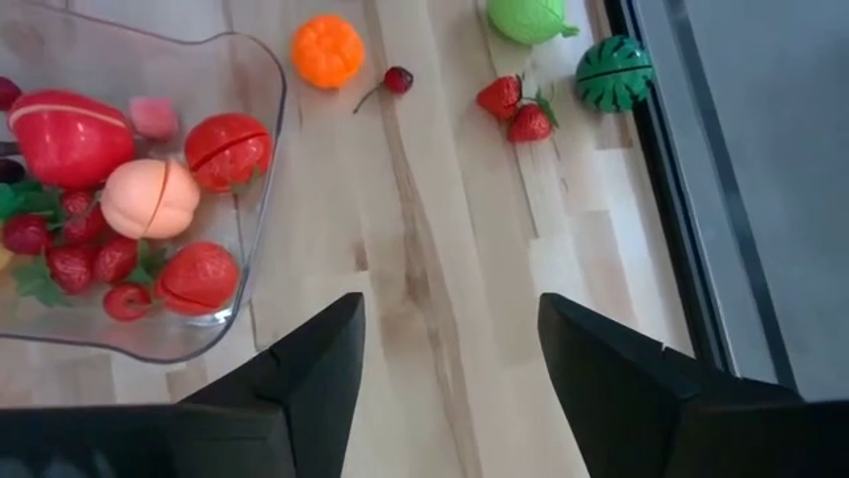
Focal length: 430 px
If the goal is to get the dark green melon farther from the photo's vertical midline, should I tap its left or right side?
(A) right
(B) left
(B) left

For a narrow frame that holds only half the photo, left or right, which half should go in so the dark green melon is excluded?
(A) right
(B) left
(B) left

